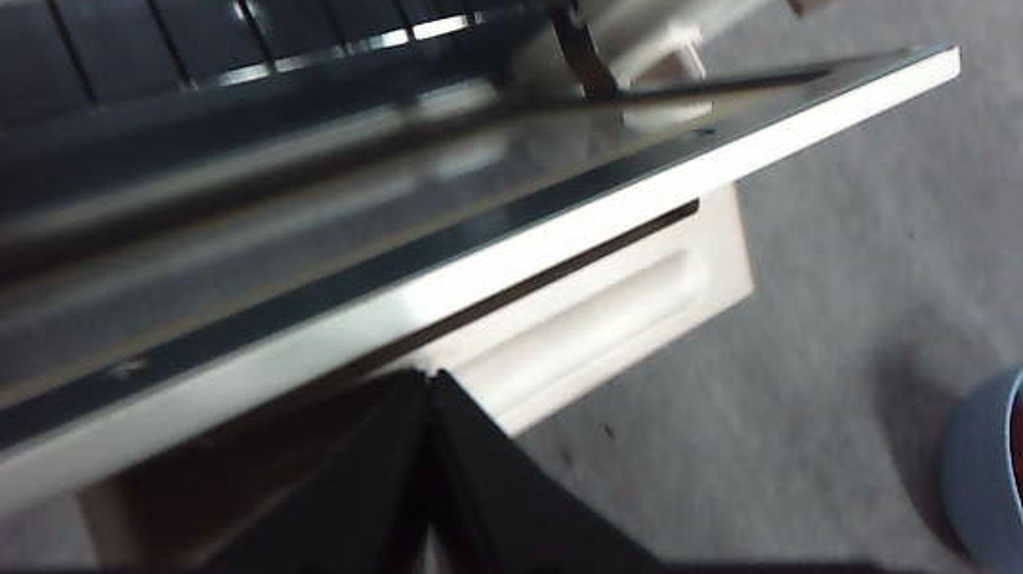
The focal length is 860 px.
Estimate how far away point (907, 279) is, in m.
0.454
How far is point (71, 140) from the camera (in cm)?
20.9
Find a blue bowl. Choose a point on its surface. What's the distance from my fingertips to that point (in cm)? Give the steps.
Where the fingertips would meet: pixel (433, 432), depth ≈ 12.3 cm
Blue bowl: pixel (981, 500), depth ≈ 39.9 cm
Ahead = object depth − fingertip depth = 39.9 − 12.3 = 27.6 cm
Right of the fingertips ≈ 25.4 cm
Down from the fingertips ≈ 9.7 cm
Straight-line distance = √(ahead² + right² + down²) = √(27.6² + 25.4² + 9.7²) = 38.7 cm
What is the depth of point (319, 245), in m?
0.285
